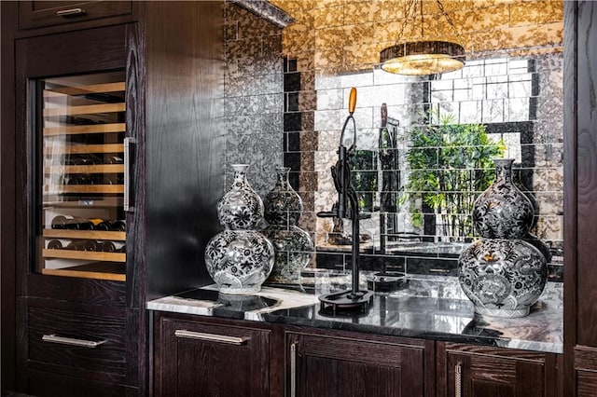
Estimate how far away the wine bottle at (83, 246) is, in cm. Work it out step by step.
Edge pixels: (65, 247), (97, 248)
Real size ≈ 12.7 cm
Size in the image = √((97 − 65)² + (248 − 247)²) = 32 px
Focal length ≈ 570 px
Distance from the camera = focal length × real size ÷ size in the image = 570 × 12.7 ÷ 32 = 226.2 cm
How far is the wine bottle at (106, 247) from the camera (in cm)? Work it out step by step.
Edge pixels: (96, 246), (115, 246)
Real size ≈ 7.6 cm
Size in the image = 115 − 96 = 19 px
Distance from the camera = focal length × real size ÷ size in the image = 570 × 7.6 ÷ 19 = 228.0 cm
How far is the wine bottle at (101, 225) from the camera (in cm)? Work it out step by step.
Edge pixels: (90, 222), (110, 224)
Real size ≈ 8.1 cm
Size in the image = √((110 − 90)² + (224 − 222)²) = 20 px
Distance from the camera = focal length × real size ÷ size in the image = 570 × 8.1 ÷ 20 = 230.8 cm
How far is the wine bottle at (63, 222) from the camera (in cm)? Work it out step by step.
Edge pixels: (52, 219), (72, 219)
Real size ≈ 8.4 cm
Size in the image = 72 − 52 = 20 px
Distance from the camera = focal length × real size ÷ size in the image = 570 × 8.4 ÷ 20 = 239.4 cm
